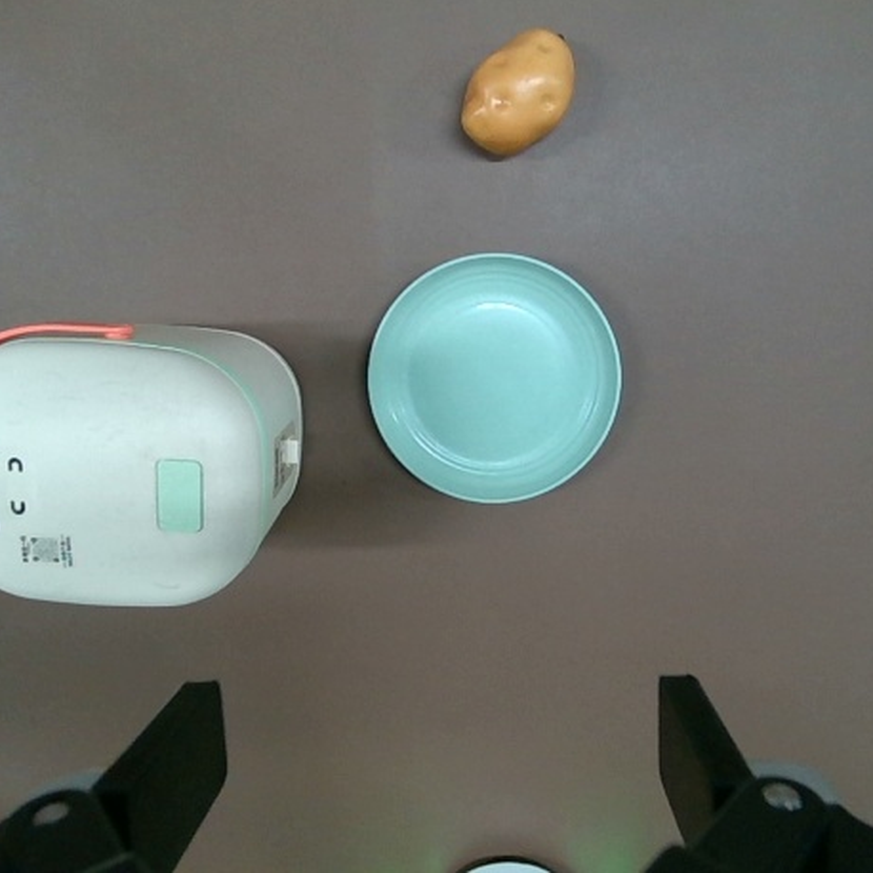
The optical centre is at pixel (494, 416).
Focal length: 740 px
Give me the position of the rice cooker, taking the gripper's closed fingertip point as the reference, in cm along the camera axes (x right, y up, z forward).
=> (-21.4, 2.7, 26.5)
Vector, fingertips to the button, camera axes x right, y up, z forward, cm.
=> (-17.3, 0.6, 27.1)
